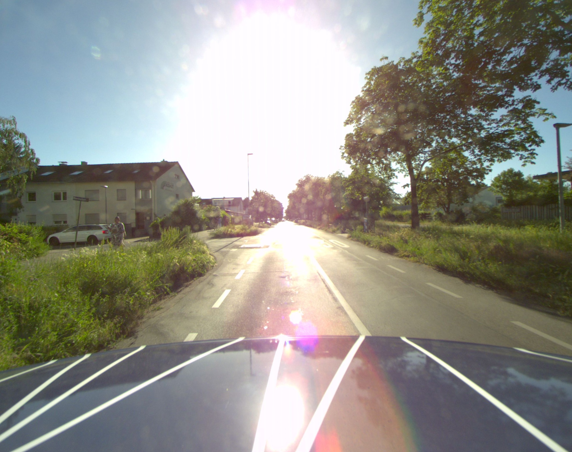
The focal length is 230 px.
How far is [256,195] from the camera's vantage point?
3884cm

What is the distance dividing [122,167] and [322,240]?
95.7 ft

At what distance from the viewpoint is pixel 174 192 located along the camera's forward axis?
3057 cm

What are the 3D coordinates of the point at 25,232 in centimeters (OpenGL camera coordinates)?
(-1171, -29, -1040)

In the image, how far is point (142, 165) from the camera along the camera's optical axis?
31422mm

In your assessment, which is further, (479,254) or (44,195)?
(44,195)

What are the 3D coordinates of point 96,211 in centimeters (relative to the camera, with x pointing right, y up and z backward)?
(-2196, 173, -2676)

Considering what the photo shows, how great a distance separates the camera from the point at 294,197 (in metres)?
63.0

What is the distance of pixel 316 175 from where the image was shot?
61940mm

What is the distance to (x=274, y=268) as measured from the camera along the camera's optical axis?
7826 millimetres

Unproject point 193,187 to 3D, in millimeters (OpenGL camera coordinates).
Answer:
(-14430, 6061, -36153)

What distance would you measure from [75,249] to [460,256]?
1999cm

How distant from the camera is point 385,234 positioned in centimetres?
1329

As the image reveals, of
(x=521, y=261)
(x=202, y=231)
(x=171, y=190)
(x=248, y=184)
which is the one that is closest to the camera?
(x=521, y=261)

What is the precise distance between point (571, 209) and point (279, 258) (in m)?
17.3

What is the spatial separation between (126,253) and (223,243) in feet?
28.2

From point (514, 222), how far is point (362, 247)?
1096 cm

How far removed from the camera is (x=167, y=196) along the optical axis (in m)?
28.7

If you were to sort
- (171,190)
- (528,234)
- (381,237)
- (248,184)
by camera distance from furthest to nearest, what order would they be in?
1. (171,190)
2. (248,184)
3. (381,237)
4. (528,234)

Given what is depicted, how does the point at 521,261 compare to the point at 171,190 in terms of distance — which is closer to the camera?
the point at 521,261

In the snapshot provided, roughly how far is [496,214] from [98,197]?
41.4 meters

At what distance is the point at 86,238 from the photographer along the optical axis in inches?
645

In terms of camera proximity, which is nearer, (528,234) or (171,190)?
(528,234)
